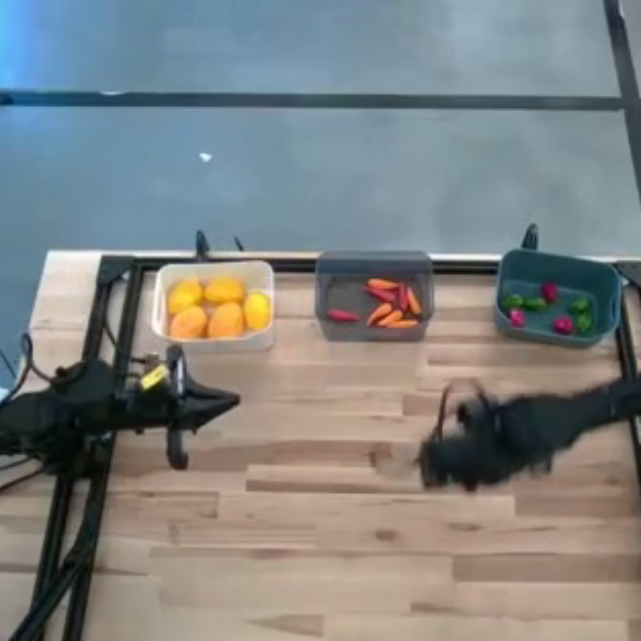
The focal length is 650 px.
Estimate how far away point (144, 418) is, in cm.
87.7
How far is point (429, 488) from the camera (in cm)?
86.1
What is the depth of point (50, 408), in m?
0.859
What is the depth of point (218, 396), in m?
0.909
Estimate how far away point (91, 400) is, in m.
0.795
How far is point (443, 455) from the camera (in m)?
0.752
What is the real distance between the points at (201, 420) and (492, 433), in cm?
40.7
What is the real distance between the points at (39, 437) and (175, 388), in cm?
18.2
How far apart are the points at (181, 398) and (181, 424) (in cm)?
4.6
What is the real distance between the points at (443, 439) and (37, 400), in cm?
53.4
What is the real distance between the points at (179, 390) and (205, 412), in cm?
5.2
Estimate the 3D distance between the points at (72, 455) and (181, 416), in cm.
17.9
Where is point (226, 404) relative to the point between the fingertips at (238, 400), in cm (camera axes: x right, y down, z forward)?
-1.5, 0.5, -1.2
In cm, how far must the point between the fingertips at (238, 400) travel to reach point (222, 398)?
2.3
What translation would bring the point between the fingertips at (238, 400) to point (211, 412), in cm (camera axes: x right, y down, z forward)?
-3.5, 1.7, -0.9
